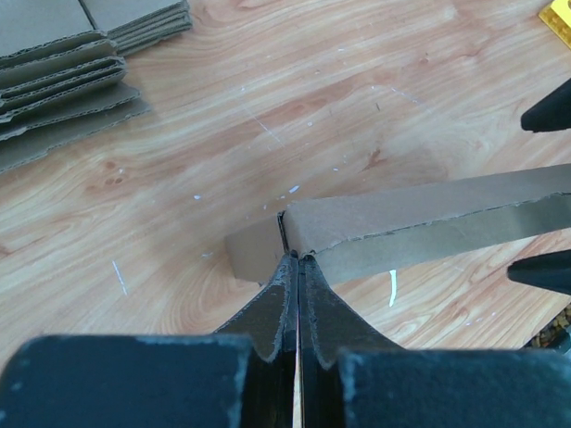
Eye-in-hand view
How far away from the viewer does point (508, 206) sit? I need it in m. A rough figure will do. 0.16 m
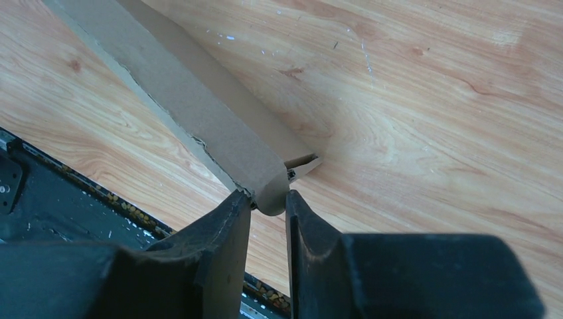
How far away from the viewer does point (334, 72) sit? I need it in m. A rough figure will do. 0.26 m
